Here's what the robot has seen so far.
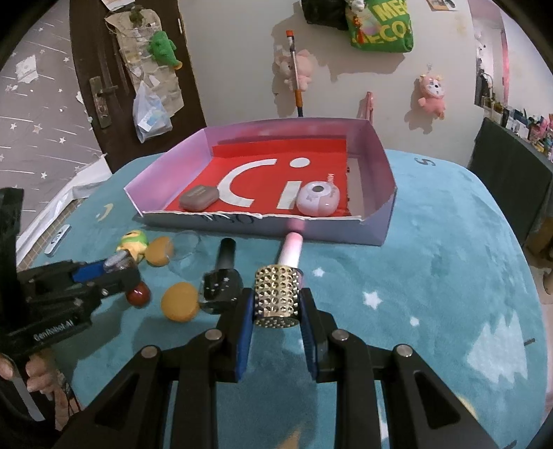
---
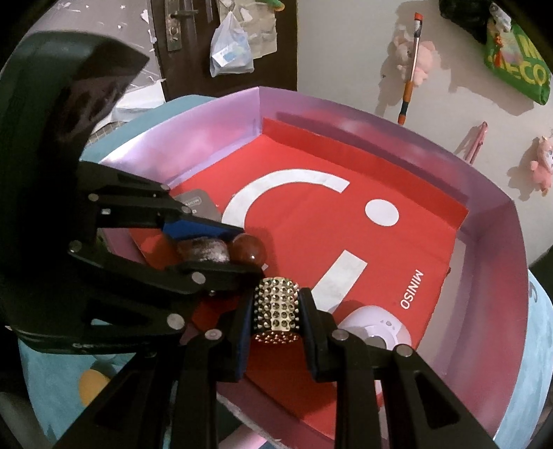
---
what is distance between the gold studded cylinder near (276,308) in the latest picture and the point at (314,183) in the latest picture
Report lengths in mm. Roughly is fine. Best guess: 138 mm.
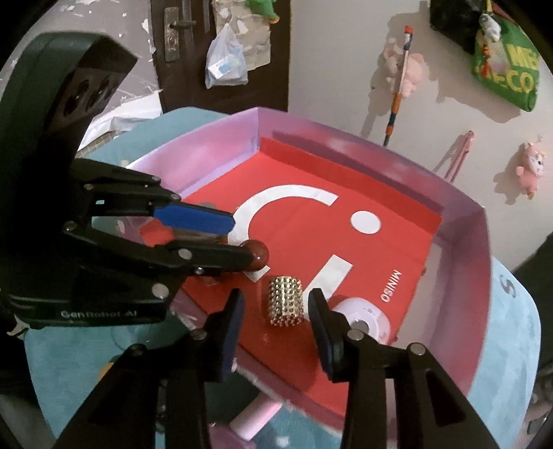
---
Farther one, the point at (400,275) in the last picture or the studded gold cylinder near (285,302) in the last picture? The point at (400,275) in the last picture is deeper.
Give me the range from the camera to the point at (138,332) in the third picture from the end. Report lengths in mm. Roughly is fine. Looks like 155 mm.
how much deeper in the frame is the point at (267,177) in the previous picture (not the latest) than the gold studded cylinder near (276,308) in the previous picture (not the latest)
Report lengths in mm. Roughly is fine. The point at (267,177) in the previous picture (not the latest) sits 114 mm further back.
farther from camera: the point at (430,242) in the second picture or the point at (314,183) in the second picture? Looks like the point at (314,183) in the second picture.
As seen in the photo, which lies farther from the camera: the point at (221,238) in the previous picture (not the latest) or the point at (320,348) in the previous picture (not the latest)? My answer is the point at (221,238) in the previous picture (not the latest).
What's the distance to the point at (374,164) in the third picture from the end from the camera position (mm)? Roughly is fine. Looks like 263 mm.
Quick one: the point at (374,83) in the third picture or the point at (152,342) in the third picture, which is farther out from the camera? It's the point at (374,83) in the third picture.
